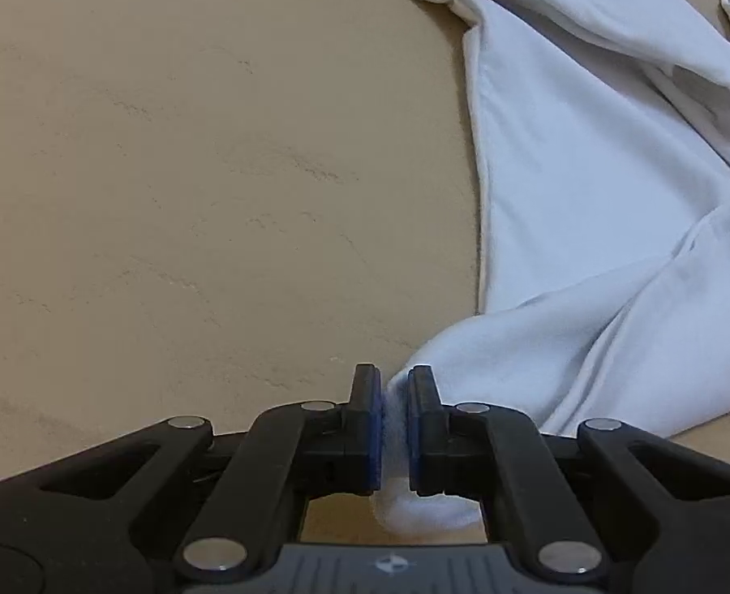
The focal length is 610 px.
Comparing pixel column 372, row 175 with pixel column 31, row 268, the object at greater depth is pixel column 372, row 175.
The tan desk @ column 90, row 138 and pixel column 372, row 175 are 13 centimetres apart.
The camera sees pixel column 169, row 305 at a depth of 22 centimetres.
